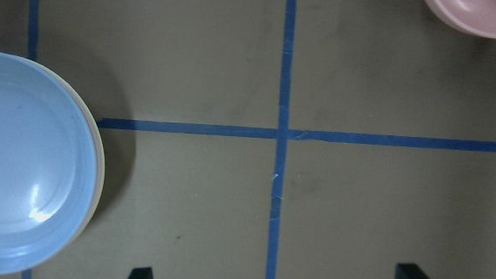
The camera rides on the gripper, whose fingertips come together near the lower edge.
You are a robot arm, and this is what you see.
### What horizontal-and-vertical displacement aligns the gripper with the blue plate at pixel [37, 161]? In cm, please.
left by 21.2; up by 0.4

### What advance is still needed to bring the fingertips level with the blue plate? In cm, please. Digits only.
22.6

